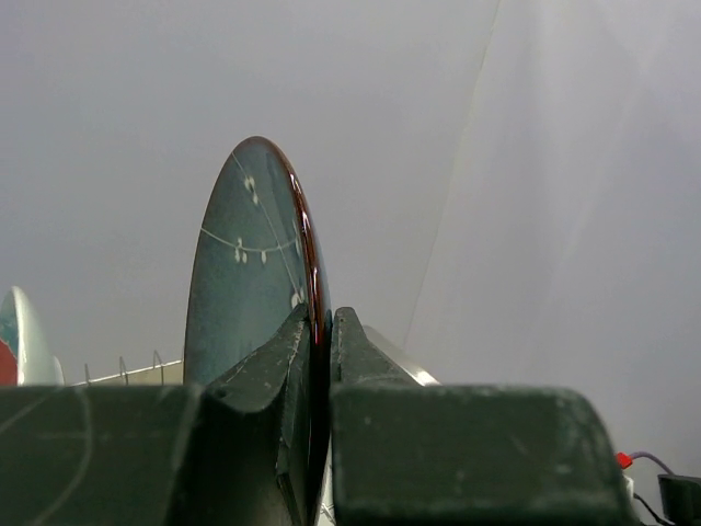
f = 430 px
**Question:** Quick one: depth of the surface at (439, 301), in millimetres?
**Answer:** 882

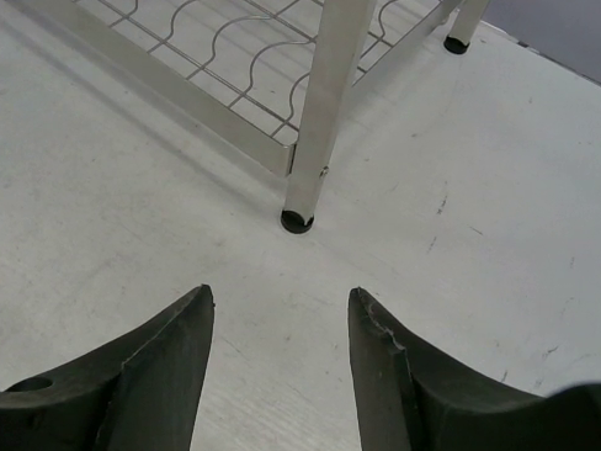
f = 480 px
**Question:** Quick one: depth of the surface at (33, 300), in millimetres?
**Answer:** 294

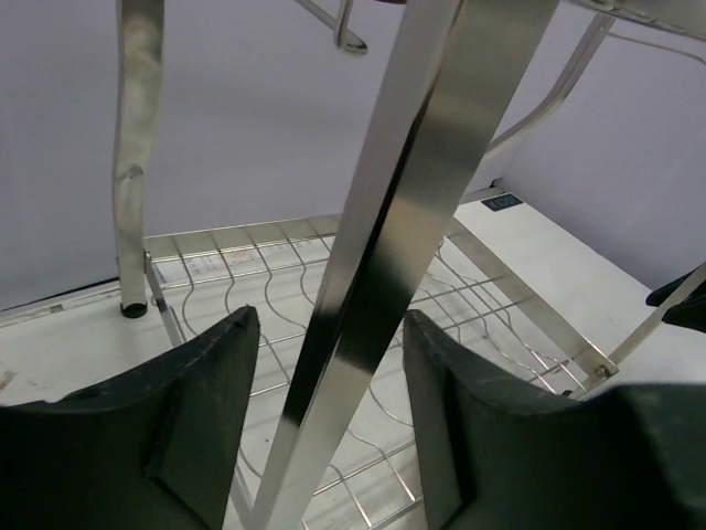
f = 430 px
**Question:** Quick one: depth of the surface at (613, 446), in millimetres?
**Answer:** 38

